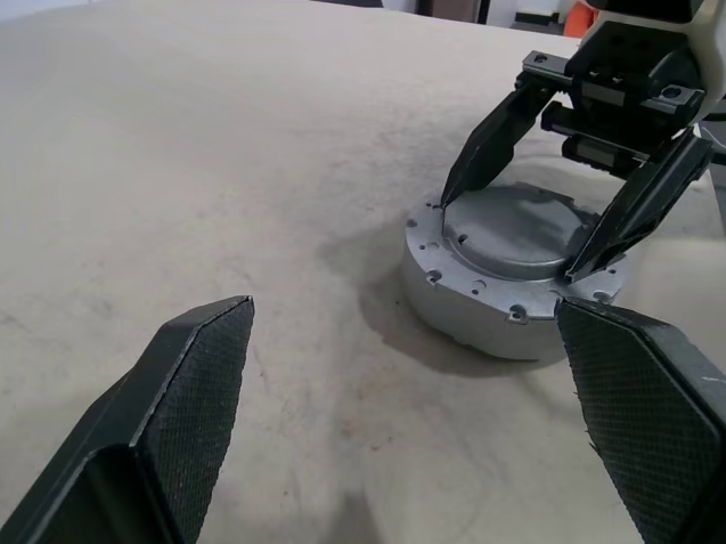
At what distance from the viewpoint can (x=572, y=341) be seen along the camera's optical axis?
97 millimetres

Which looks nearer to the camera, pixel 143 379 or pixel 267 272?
pixel 143 379

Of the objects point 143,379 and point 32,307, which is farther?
point 32,307

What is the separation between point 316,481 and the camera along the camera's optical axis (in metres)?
0.14

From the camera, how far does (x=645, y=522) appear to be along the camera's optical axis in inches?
2.79

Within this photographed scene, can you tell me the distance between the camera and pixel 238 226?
237 mm

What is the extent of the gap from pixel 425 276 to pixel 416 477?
7.1 centimetres

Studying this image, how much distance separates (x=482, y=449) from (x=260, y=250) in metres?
0.14

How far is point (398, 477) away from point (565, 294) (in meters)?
0.09

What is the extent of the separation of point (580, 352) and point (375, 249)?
0.14 metres

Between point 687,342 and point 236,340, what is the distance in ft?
0.27

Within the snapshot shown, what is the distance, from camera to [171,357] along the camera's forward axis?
68 millimetres

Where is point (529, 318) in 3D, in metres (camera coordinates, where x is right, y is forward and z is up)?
(0.058, 0.154, -0.016)

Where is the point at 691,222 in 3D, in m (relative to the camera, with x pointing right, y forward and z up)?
(0.194, 0.258, 0.029)

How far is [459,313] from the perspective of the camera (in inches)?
6.58

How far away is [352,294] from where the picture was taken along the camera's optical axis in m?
0.20

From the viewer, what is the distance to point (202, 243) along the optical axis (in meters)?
0.23

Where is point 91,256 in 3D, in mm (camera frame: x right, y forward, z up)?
(-133, 215, 8)

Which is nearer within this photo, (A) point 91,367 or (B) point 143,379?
(B) point 143,379

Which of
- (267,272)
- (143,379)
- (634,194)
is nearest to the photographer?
(143,379)

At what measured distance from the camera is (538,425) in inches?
6.14

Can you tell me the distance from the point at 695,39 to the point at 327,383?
0.19 meters

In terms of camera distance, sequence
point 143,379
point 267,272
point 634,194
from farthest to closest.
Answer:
1. point 267,272
2. point 634,194
3. point 143,379
